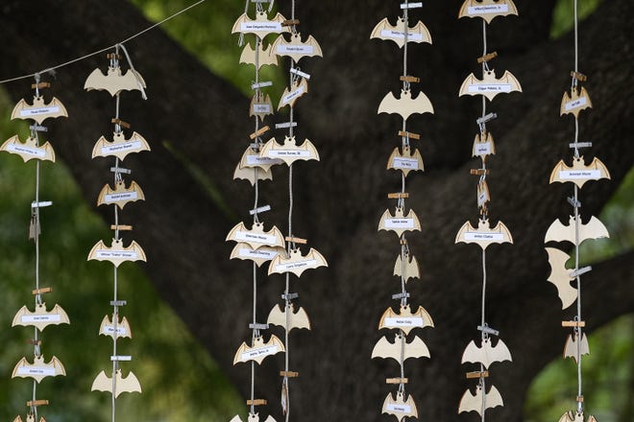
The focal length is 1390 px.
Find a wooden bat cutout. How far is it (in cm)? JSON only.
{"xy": [490, 84], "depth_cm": 226.3}
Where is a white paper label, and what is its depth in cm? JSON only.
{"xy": [490, 87], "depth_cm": 226.2}
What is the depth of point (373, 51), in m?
2.87
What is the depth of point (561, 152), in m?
2.63
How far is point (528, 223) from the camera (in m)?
2.72
